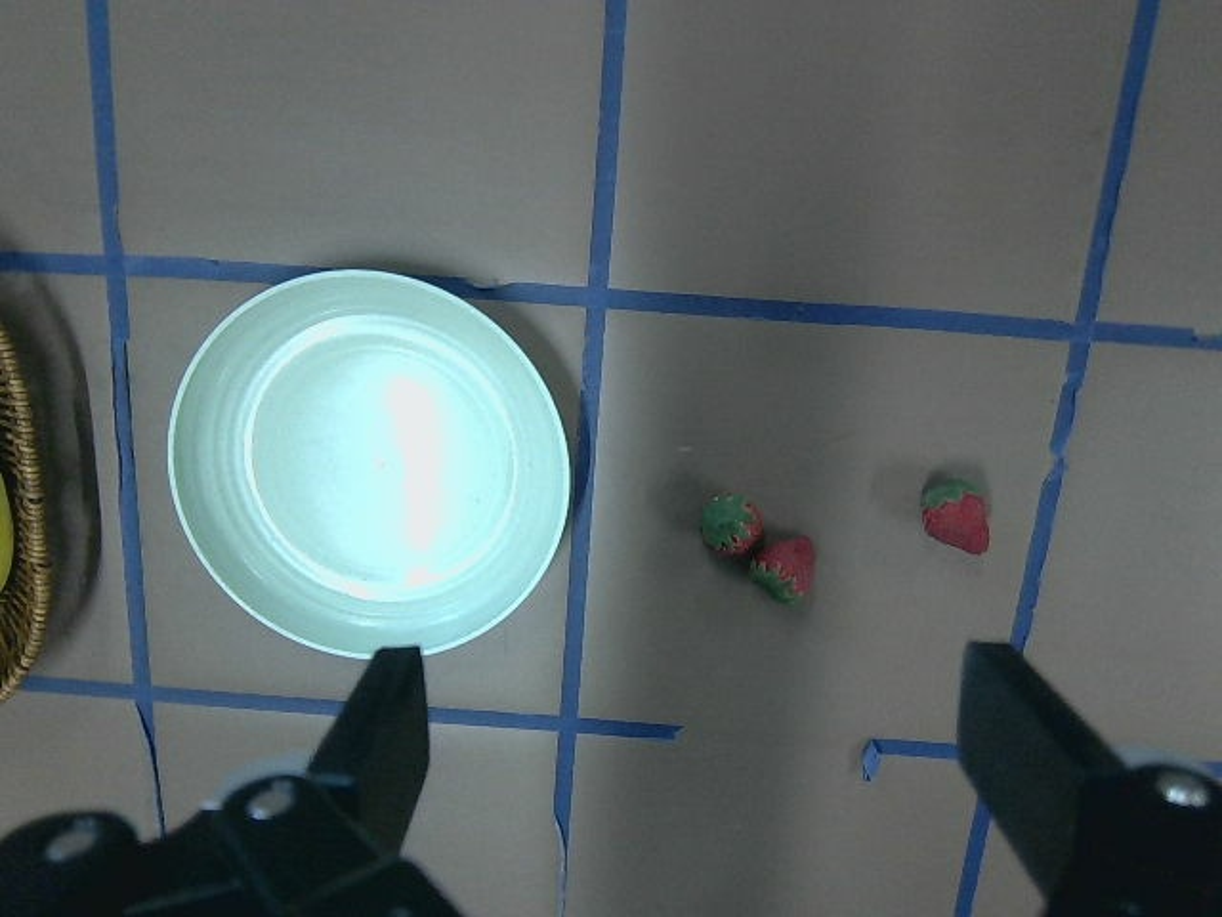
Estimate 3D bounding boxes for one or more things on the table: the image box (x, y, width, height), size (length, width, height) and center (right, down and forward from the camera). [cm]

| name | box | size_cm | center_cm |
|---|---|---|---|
| red strawberry | [922, 480, 67, 74] | [3.4, 2.8, 3.1] | [16.8, 2.6, 44.1] |
| red strawberry | [701, 493, 63, 63] | [2.8, 2.5, 3.1] | [6.0, 3.0, 44.6] |
| red strawberry | [748, 537, 67, 67] | [3.2, 2.5, 3.2] | [8.7, 5.4, 45.0] |

